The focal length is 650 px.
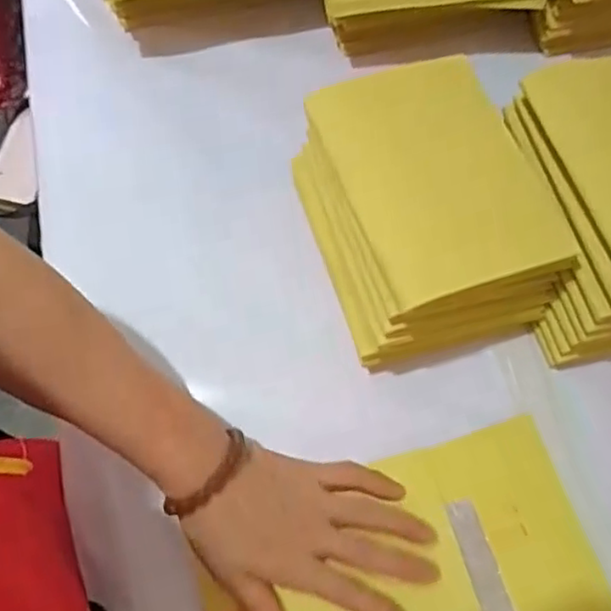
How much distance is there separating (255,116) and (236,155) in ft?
0.11

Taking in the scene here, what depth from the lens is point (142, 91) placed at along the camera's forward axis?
528 millimetres

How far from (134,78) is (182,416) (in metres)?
0.32

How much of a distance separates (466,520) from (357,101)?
0.27 m

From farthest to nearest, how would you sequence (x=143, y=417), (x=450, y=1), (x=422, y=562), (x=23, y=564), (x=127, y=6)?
(x=127, y=6) > (x=450, y=1) > (x=422, y=562) > (x=143, y=417) > (x=23, y=564)

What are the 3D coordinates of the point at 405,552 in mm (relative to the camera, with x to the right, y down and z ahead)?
(59, 147, 383)

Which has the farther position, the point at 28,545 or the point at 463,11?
the point at 463,11

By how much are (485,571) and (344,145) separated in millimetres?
275

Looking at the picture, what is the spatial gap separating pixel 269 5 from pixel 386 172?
0.768 ft

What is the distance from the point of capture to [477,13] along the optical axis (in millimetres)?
499

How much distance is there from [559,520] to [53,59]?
53.3 centimetres

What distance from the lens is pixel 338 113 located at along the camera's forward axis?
1.306 ft

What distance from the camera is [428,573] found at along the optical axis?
38.2 cm

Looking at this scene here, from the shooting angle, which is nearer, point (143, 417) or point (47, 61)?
point (143, 417)

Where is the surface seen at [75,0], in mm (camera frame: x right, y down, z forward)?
(-196, -260, 550)

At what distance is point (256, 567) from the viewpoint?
0.36m

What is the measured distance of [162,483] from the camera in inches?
13.67

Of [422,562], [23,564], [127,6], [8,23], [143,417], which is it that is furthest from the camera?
[8,23]

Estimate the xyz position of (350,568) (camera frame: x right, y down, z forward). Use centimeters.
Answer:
(2.6, 15.2, 37.2)

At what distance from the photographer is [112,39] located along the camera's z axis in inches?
21.55

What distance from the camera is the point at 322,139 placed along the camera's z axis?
1.322 ft

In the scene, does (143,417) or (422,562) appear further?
(422,562)

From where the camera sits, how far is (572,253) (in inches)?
14.58
